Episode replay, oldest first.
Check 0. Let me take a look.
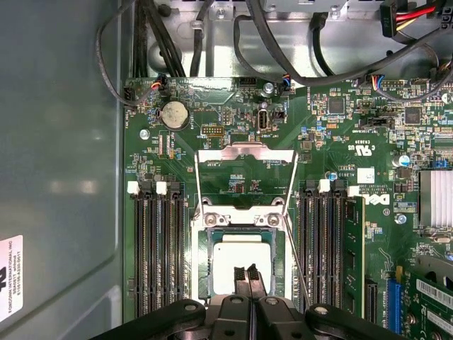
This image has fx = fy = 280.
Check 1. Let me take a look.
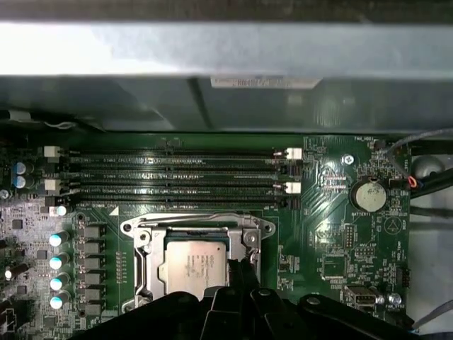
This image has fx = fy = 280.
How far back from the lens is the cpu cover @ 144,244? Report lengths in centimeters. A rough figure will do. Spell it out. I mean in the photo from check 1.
Eighteen centimetres.
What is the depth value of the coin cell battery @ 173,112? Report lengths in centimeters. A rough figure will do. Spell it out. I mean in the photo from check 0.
Twenty-one centimetres.
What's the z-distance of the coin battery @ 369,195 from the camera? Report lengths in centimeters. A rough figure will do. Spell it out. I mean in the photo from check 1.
Eighteen centimetres.
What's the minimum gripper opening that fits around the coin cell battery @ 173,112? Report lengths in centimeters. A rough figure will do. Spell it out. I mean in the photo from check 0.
Two centimetres.
